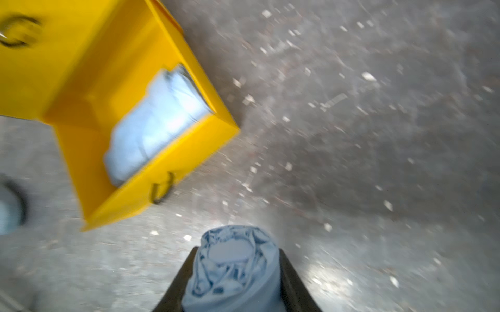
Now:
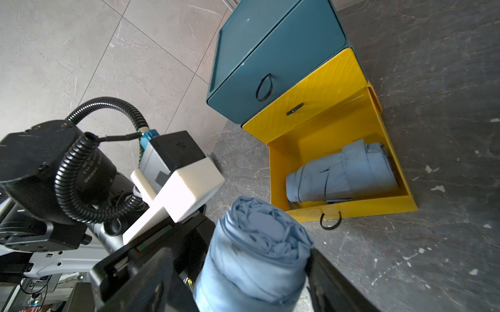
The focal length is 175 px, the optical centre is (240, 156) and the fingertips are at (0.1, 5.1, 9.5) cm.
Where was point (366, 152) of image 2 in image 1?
[168, 80]
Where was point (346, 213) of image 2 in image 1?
[181, 168]
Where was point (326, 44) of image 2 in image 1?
out of view
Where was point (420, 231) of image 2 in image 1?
[248, 150]
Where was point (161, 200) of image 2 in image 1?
out of view
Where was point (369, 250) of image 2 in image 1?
[217, 196]
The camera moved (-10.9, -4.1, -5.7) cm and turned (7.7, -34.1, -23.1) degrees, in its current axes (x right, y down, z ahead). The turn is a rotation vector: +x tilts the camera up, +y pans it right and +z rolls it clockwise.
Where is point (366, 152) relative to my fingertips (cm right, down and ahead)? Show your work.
Same point in image 1: (168, 80)
Lens distortion: small
Without the rotation = (168, 80) rotated by (-7.7, 34.1, 23.1) degrees = (303, 107)
Shift in x = 303 - 366 = -63 px
Pixels from centre = 303 - 240 = 63 px
Depth = (focal length * move right - pixels from centre * move ahead) / shift = (175 * (-10.9) - 63 * (-5.7)) / (-63) = (-1907.5 - (-359.1)) / (-63) = -1548.4 / (-63) = 24.6 cm
Right of the camera = (x - centre x) * depth / focal length = (366 - 240) * 24.6 / 175 = 17.7 cm
Down from the camera = (y - centre y) * depth / focal length = (152 - 156) * 24.6 / 175 = -0.6 cm
Offset = (right, down, depth) - fingertips = (17.7, -0.6, 24.6) - (0.1, 5.1, 9.5) = (17.6, -5.7, 15.1) cm
Would closing now pinch that exact spot? no
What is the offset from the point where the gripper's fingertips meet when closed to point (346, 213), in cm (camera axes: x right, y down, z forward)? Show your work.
Same point in image 1: (181, 168)
Lens distortion: small
Without the rotation = (181, 168) rotated by (-7.7, 34.1, 23.1) degrees = (281, 189)
Shift in x = 281 - 346 = -65 px
Pixels from centre = 281 - 240 = 41 px
Depth = (focal length * move right - pixels from centre * move ahead) / shift = (175 * (-10.9) - 41 * (-5.7)) / (-65) = (-1907.5 - (-233.7)) / (-65) = -1673.8 / (-65) = 25.8 cm
Right of the camera ~ 15.6 cm
Down from the camera ~ 7.9 cm
Offset = (right, down, depth) - fingertips = (15.6, 7.9, 25.8) - (0.1, 5.1, 9.5) = (15.5, 2.8, 16.3) cm
Would closing now pinch that exact spot? no
